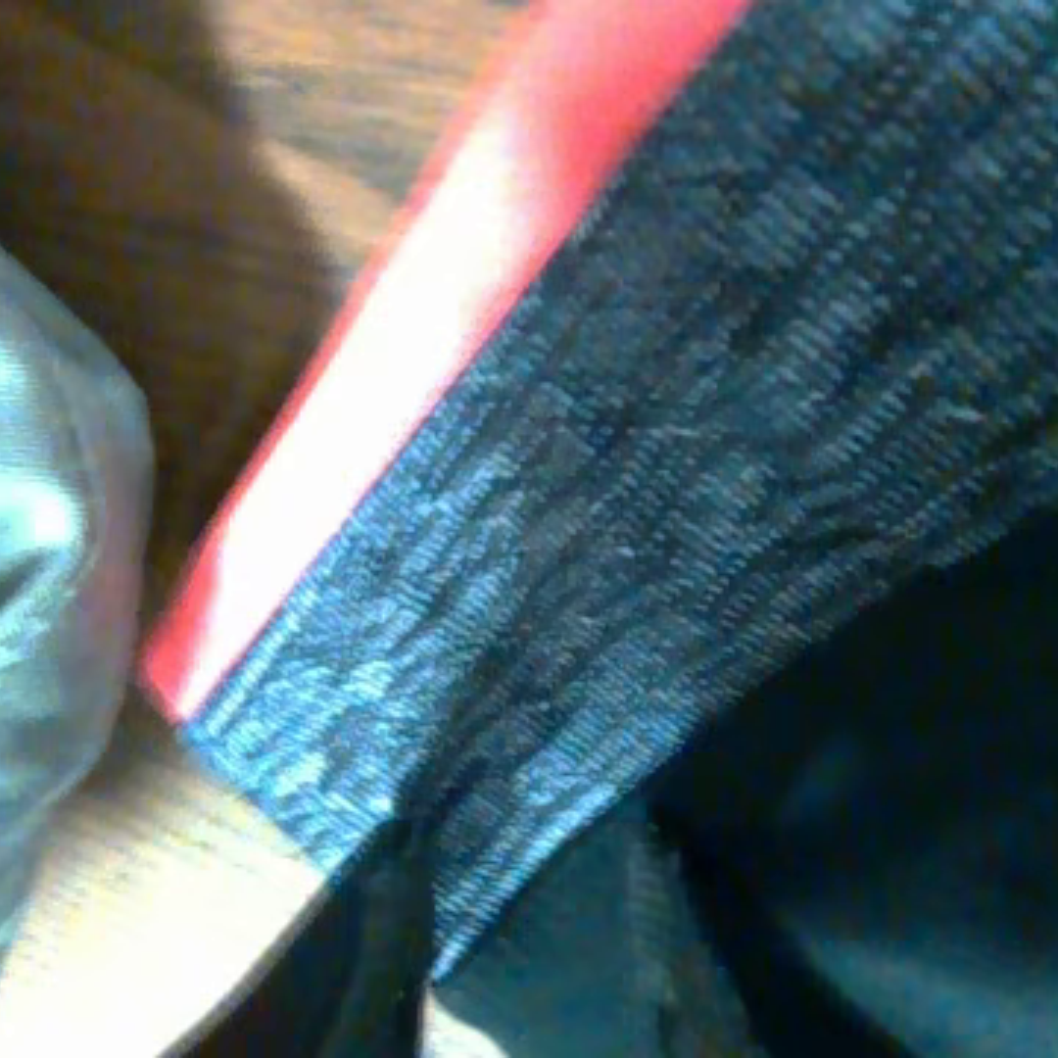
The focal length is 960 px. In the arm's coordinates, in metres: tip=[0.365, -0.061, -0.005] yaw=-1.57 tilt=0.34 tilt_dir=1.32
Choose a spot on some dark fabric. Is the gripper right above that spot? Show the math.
Dark fabric: at (1015, 248)
Spot straight below the gripper: (525, 867)
Offset right in the picture: about 0.034 m
Offset up in the picture: about 0.061 m
Picture right, in the arm's axes = (cos(yaw), sin(yaw)) = (cos(-1.57), sin(-1.57)) = (0.001, -1.000)
Picture up, in the arm's axes = (-sin(yaw), cos(yaw)) = (1.000, 0.001)
Move = offset right * picture right + offset up * picture up = 0.034 * (0.001, -1.000) + 0.061 * (1.000, 0.001) = (0.061, -0.034) m
New position = tip + move = (0.365, -0.061) + (0.061, -0.034) = (0.426, -0.095) m
Length of the move = sqrt(0.061^2 + (-0.034)^2) = 0.070 m
Lined up (within 0.02 m)? 0.070 >= 0.02, so no
